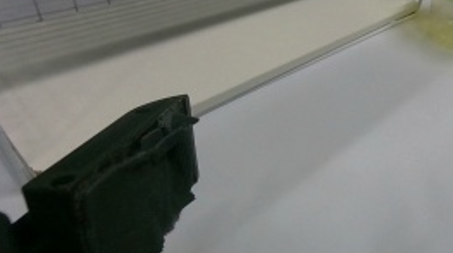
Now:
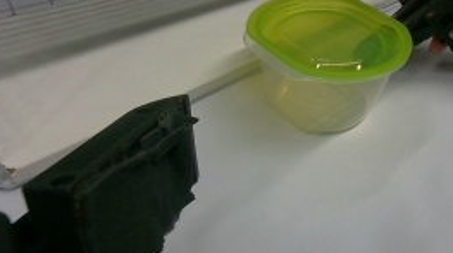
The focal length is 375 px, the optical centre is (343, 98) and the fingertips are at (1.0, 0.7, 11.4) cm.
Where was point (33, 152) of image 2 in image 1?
[58, 155]
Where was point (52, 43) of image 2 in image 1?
[77, 49]
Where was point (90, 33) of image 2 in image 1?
[113, 39]
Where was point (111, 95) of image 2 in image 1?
[133, 101]
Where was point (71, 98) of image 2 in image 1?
[95, 104]
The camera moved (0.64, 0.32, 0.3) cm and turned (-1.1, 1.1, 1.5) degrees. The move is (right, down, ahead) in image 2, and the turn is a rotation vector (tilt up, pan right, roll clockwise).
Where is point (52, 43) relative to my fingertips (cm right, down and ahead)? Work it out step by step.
Same point in image 1: (77, 49)
Lens distortion: small
With the camera's turn undone = (77, 49) rotated by (1.1, -1.1, -1.5) degrees = (64, 48)
Shift in x = 64 - 52 = 12 px
Pixels from centre = 64 - 343 = -279 px
Depth = (focal length * move right - pixels from centre * move ahead) / shift = (375 * 0.64 - (-279) * 0.3) / 12 = (240 - (-83.7)) / 12 = 323.7 / 12 = 27.0 cm
Right of the camera ~ -21.2 cm
Down from the camera ~ -4.0 cm
From the fingertips = (right, down, depth) - fingertips = (-21.2, -4.0, 27.0) - (1.0, 0.7, 11.4) = (-22.2, -4.7, 15.6) cm
If I closed now, would that point be between the fingertips? no
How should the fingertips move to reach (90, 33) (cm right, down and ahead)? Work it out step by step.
Same point in image 1: (113, 39)
Lens distortion: small
With the camera's turn undone = (113, 39) rotated by (1.1, -1.1, -1.5) degrees = (101, 37)
Shift in x = 101 - 90 = 11 px
Pixels from centre = 101 - 343 = -242 px
Depth = (focal length * move right - pixels from centre * move ahead) / shift = (375 * 0.64 - (-242) * 0.3) / 11 = (240 - (-72.6)) / 11 = 312.6 / 11 = 28.4 cm
Right of the camera ~ -19.3 cm
Down from the camera ~ -5.0 cm
From the fingertips = (right, down, depth) - fingertips = (-19.3, -5.0, 28.4) - (1.0, 0.7, 11.4) = (-20.3, -5.7, 17.0) cm
If I closed now, would that point be between the fingertips? no
